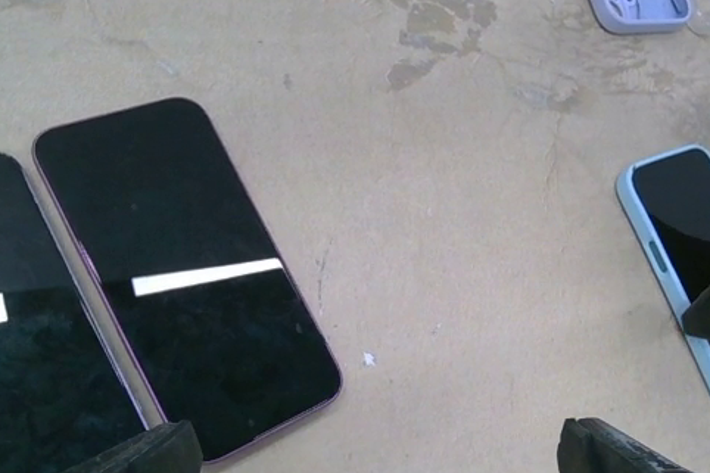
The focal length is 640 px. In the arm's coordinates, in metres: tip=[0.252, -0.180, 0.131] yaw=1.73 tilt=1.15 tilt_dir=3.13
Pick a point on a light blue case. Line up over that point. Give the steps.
Light blue case: at (659, 261)
Going straight down, the gripper lands at: (286, 468)
Offset right in the picture: about 0.198 m
Offset up in the picture: about 0.116 m
Picture right, in the arm's axes = (cos(yaw), sin(yaw)) = (cos(1.73), sin(1.73)) = (-0.159, 0.987)
Picture up, in the arm's axes = (-sin(yaw), cos(yaw)) = (-0.987, -0.159)
Move = offset right * picture right + offset up * picture up = 0.198 * (-0.159, 0.987) + 0.116 * (-0.987, -0.159) = (-0.146, 0.177) m
Goal = tip + move = (0.252, -0.180) + (-0.146, 0.177) = (0.106, -0.003) m
Length of the move = sqrt((-0.146)^2 + 0.177^2) = 0.229 m
Lined up before moving (within 0.02 m)? 0.229 >= 0.02, so no
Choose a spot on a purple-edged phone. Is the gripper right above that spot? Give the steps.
Purple-edged phone: at (220, 332)
Going straight down, the gripper lands at: (286, 468)
Offset right in the picture: about -0.031 m
Offset up in the picture: about 0.052 m
Picture right, in the arm's axes = (cos(yaw), sin(yaw)) = (cos(1.73), sin(1.73)) = (-0.159, 0.987)
Picture up, in the arm's axes = (-sin(yaw), cos(yaw)) = (-0.987, -0.159)
Move = offset right * picture right + offset up * picture up = -0.031 * (-0.159, 0.987) + 0.052 * (-0.987, -0.159) = (-0.046, -0.039) m
Goal = tip + move = (0.252, -0.180) + (-0.046, -0.039) = (0.206, -0.219) m
Length of the move = sqrt((-0.046)^2 + (-0.039)^2) = 0.060 m
Lined up (within 0.02 m)? 0.060 >= 0.02, so no
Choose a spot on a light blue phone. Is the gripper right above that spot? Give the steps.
Light blue phone: at (676, 196)
Going straight down, the gripper lands at: (286, 468)
Offset right in the picture: about 0.211 m
Offset up in the picture: about 0.156 m
Picture right, in the arm's axes = (cos(yaw), sin(yaw)) = (cos(1.73), sin(1.73)) = (-0.159, 0.987)
Picture up, in the arm's axes = (-sin(yaw), cos(yaw)) = (-0.987, -0.159)
Move = offset right * picture right + offset up * picture up = 0.211 * (-0.159, 0.987) + 0.156 * (-0.987, -0.159) = (-0.188, 0.183) m
Goal = tip + move = (0.252, -0.180) + (-0.188, 0.183) = (0.064, 0.003) m
Length of the move = sqrt((-0.188)^2 + 0.183^2) = 0.262 m
Lined up (within 0.02 m)? 0.262 >= 0.02, so no
